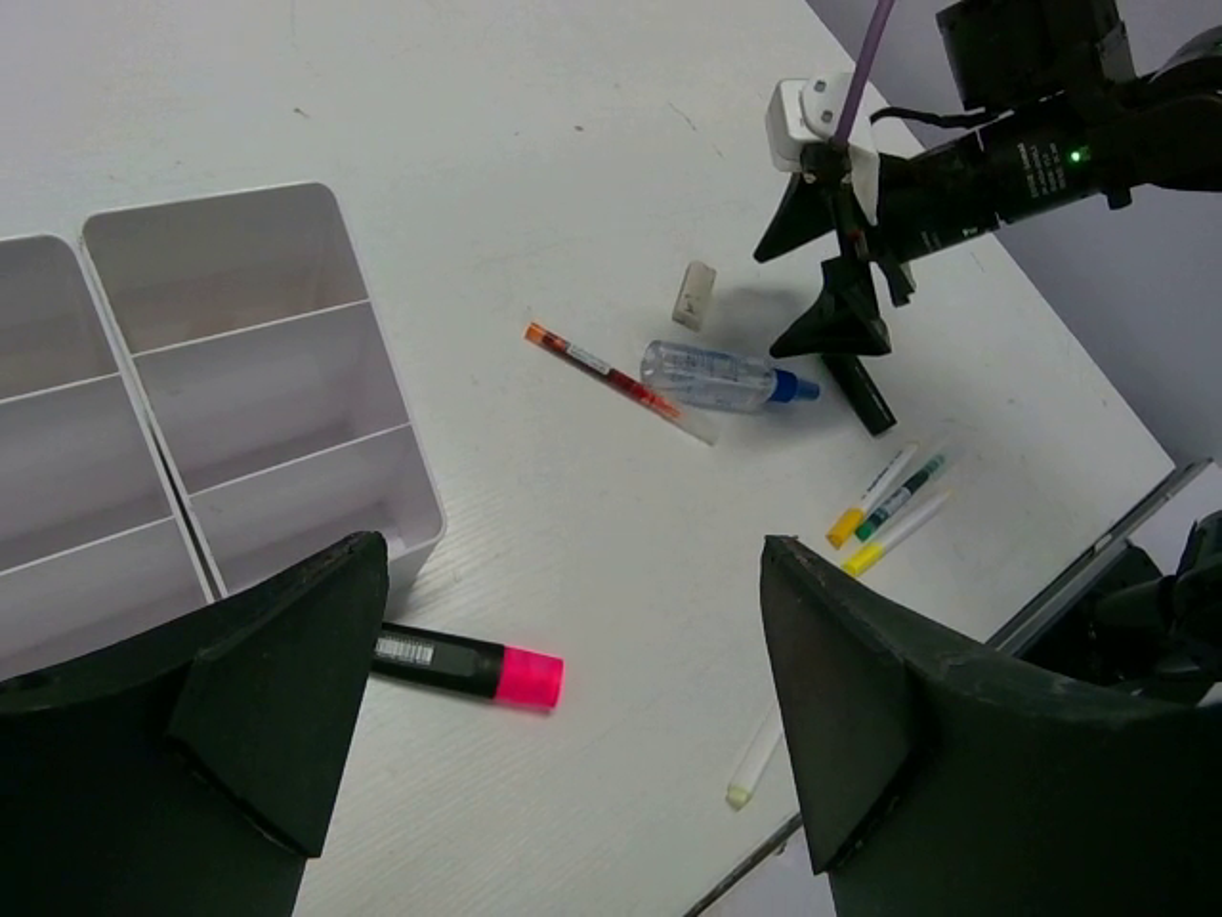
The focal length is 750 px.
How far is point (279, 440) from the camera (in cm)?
38.8
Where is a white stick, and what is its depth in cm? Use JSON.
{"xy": [745, 782], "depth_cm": 40.4}
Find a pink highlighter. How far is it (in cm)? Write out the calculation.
Position in the image: (503, 673)
Opposite edges: (462, 692), (474, 640)
Span in pixels = √((474 - 462)² + (692 - 640)²) = 53 px
Physical span ≈ 2.5 cm
Depth = focal length × physical span / span in pixels = 750 × 2.5 / 53 = 35.4 cm
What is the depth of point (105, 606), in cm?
31.7
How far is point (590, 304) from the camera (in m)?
0.512
